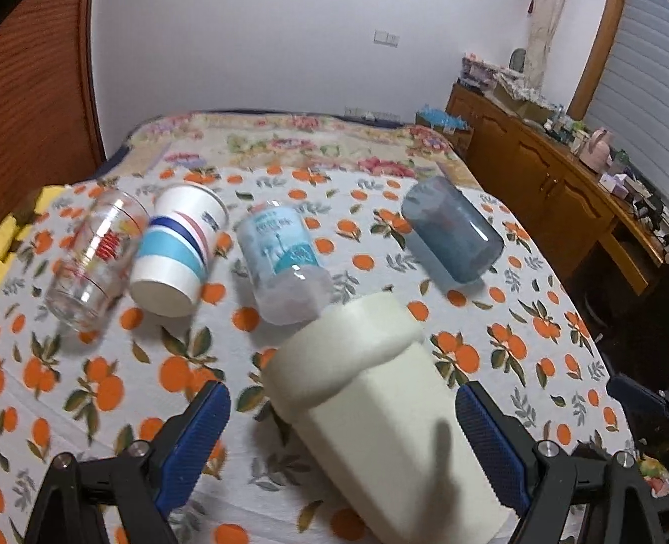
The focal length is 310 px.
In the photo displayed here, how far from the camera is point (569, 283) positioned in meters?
1.140

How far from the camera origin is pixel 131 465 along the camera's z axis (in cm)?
5.6

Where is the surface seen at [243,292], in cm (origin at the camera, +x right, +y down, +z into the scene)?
(-7.3, 1.5, 24.0)

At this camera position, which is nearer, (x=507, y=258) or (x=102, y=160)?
(x=507, y=258)

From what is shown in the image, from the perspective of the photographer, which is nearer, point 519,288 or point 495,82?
point 519,288

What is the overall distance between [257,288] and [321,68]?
207.4 cm

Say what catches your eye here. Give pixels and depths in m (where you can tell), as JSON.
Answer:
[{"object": "smoky blue tumbler", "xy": [452, 238], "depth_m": 0.266}, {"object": "thick rim band", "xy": [345, 349]}, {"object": "pale blue printed plastic cup", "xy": [282, 263], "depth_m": 0.195}]

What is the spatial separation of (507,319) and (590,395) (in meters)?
0.136

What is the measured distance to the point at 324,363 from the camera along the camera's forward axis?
12.2cm

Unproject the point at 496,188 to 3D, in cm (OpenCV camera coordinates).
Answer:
(95.2, -51.7, 159.6)

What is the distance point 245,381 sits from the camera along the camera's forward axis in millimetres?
189

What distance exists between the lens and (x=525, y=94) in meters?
1.307

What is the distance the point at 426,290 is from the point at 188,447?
24.3 cm

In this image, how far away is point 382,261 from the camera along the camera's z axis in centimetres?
29.1

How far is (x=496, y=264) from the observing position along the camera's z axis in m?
0.327

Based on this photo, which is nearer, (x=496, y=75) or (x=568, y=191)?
(x=568, y=191)

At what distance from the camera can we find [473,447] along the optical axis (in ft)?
0.289

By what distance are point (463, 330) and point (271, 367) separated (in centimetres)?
18.7
